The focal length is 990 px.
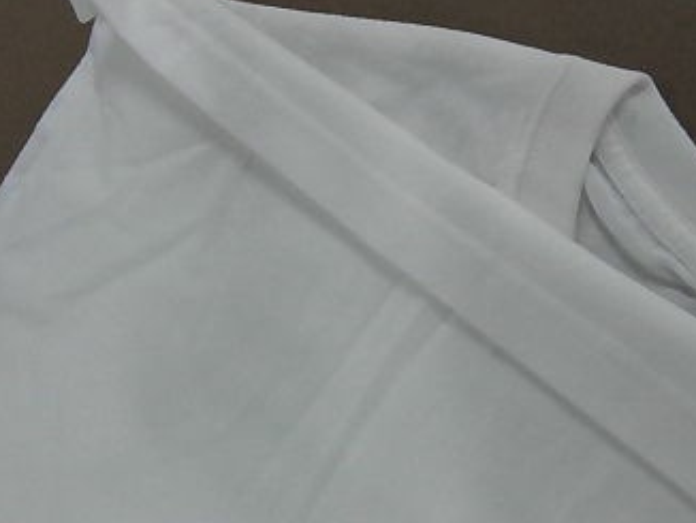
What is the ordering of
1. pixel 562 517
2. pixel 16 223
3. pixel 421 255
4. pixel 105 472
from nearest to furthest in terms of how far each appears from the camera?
pixel 562 517 < pixel 421 255 < pixel 105 472 < pixel 16 223

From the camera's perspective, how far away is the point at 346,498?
1.049 ft

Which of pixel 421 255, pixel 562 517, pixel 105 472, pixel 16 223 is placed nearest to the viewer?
pixel 562 517

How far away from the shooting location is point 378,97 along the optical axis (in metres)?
0.331

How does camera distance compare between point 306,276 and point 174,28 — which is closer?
point 306,276

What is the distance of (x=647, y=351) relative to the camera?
29.3 cm

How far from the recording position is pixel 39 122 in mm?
377

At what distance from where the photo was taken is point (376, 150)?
12.94 inches

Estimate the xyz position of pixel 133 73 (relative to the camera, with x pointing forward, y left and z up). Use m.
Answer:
(0.362, 0.079, 0.069)

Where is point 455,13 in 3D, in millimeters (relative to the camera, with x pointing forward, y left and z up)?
(331, -37, 85)

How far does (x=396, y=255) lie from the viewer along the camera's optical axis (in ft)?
1.059

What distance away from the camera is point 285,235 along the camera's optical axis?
337mm

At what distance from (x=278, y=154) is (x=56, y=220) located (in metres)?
0.089

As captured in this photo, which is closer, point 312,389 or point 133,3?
point 312,389

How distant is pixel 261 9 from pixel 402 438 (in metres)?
0.157

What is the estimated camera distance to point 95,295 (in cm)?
35.7

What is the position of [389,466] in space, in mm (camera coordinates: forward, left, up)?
(317, -13, -64)

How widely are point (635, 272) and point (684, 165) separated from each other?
0.036 meters

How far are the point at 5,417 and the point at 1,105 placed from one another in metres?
0.119

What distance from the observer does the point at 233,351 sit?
0.338 m

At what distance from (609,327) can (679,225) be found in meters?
0.039

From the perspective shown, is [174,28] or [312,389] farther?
[174,28]

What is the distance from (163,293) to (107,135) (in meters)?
0.064
